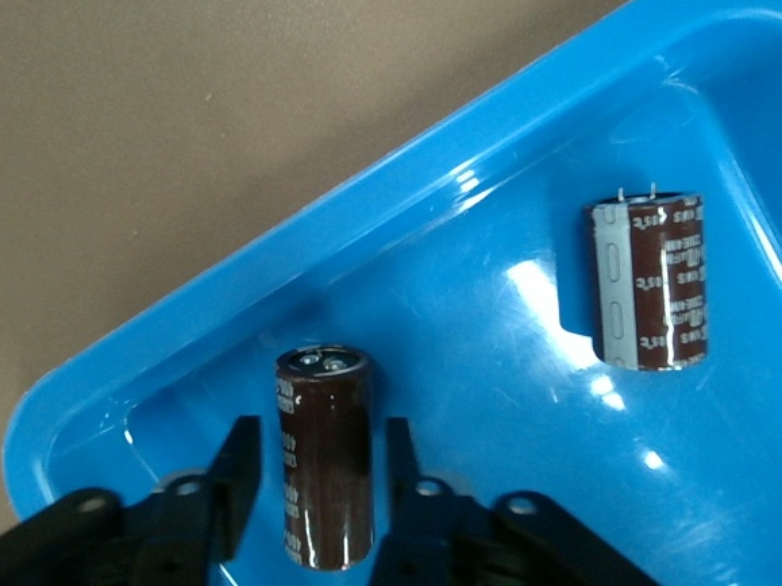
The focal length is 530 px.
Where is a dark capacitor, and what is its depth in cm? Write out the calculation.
Pixel: (323, 458)
Edge pixels: (282, 459), (371, 458)
Size in the image = sqrt((371 - 282)^2 + (459 - 458)^2) = 89 px
Physical size ≈ 2.6 cm
Depth = focal length * physical size / size in the image = 530 * 2.6 / 89 = 15.5 cm
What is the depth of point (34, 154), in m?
0.17
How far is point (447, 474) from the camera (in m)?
0.18
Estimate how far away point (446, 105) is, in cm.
16.0
